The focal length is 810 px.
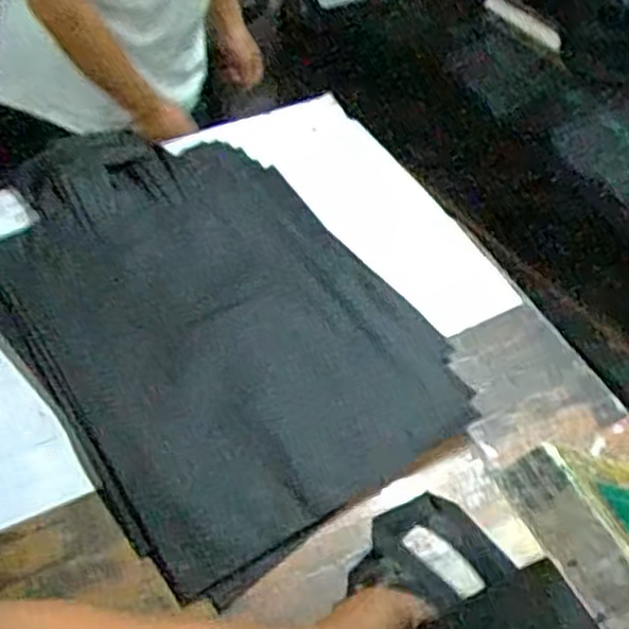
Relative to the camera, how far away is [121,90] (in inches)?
48.78

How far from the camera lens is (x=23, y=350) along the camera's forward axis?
93.5 centimetres

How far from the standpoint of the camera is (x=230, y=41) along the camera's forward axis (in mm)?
1487

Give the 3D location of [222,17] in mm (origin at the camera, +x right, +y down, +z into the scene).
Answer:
(-160, -514, 1409)

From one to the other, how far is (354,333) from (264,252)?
149mm

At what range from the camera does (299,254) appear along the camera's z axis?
101.8 centimetres

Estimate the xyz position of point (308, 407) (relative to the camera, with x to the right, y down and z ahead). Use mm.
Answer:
(-7, 108, 938)

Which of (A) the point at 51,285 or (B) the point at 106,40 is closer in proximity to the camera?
(A) the point at 51,285

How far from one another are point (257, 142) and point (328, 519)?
65.3 cm

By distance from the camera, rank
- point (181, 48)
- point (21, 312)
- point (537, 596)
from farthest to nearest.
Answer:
point (181, 48) → point (21, 312) → point (537, 596)

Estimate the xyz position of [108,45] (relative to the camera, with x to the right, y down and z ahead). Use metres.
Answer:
(-0.295, -0.387, 1.168)

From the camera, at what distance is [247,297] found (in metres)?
0.973

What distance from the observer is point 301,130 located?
1.259 m

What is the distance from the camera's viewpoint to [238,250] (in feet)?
3.276

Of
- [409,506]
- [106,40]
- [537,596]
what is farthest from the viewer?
[106,40]

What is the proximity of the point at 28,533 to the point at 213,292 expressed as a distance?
13.35 inches

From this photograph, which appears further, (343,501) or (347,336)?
(347,336)

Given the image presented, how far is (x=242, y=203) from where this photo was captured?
1.028m

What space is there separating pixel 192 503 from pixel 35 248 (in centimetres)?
39.3

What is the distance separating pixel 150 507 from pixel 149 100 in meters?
0.700

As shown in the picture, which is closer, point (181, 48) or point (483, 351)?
point (483, 351)

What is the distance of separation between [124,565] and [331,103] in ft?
2.598

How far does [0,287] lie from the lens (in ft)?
3.200
